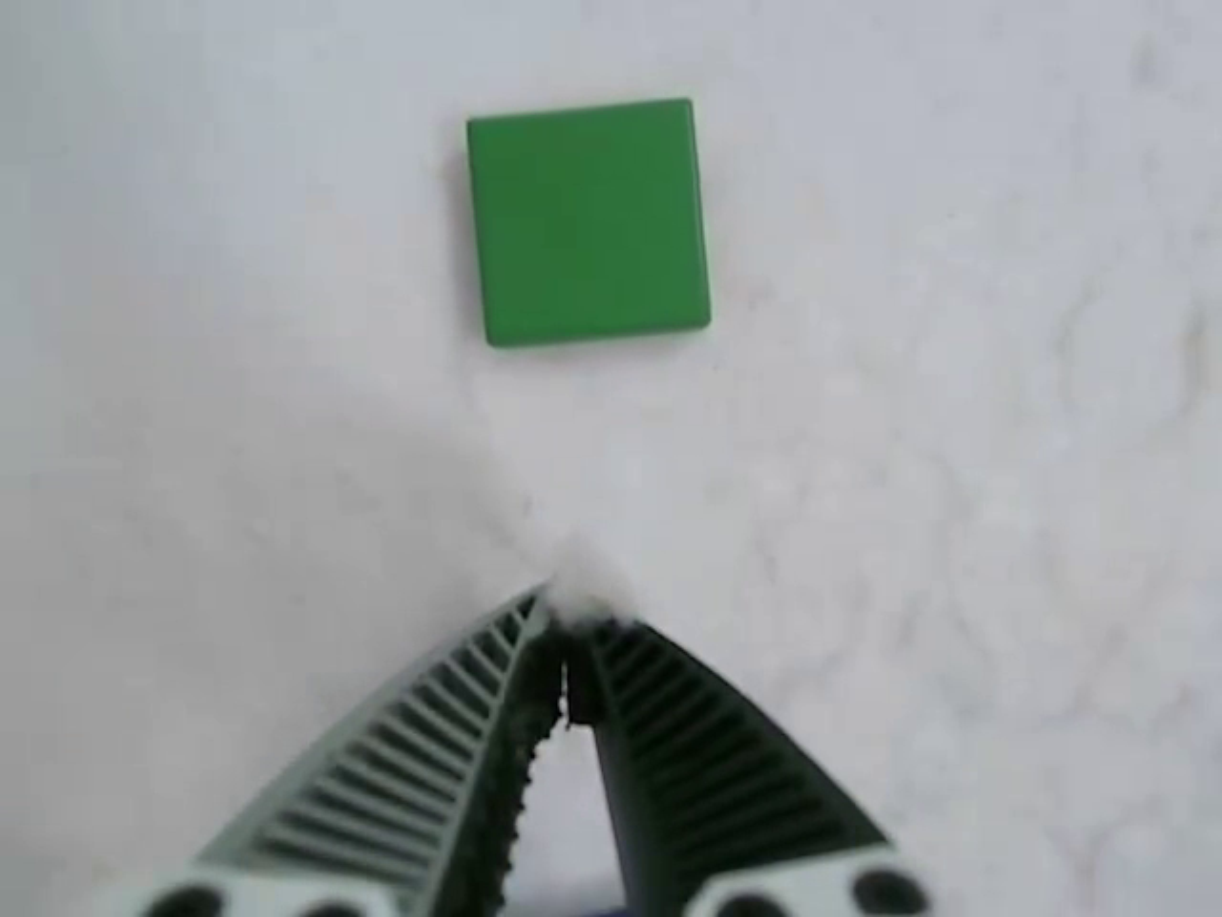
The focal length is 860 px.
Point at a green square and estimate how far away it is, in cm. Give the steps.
Location: (587, 224)
Edge pixels: (578, 109), (599, 339)
Apparent size = √((599 - 578)² + (339 - 109)²) = 231 px
True size ≈ 3.5 cm
Distance from the camera = focal length × true size / apparent size = 860 × 3.5 / 231 = 13.0 cm
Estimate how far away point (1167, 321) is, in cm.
13.9
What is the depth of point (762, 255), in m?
0.142
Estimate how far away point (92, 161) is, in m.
0.146
